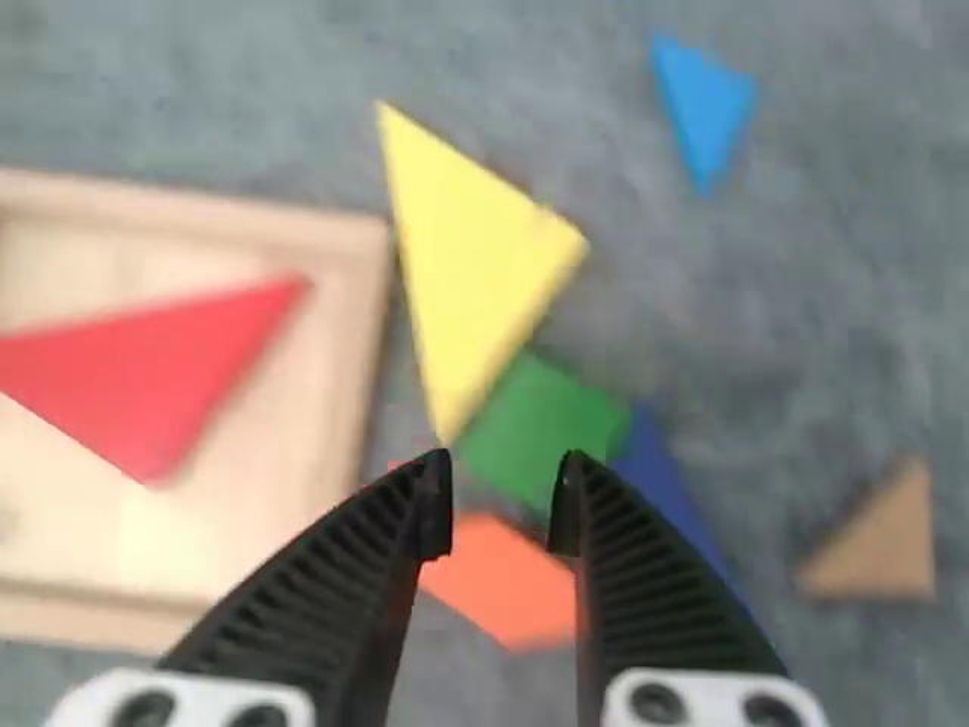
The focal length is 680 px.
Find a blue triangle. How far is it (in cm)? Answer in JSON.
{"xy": [703, 106], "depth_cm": 19.3}
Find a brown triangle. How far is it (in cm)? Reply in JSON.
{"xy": [878, 544], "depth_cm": 18.4}
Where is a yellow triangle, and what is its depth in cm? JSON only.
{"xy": [468, 265], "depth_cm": 18.7}
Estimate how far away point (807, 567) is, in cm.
18.6
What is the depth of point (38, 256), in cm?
19.0
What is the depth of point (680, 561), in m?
0.099
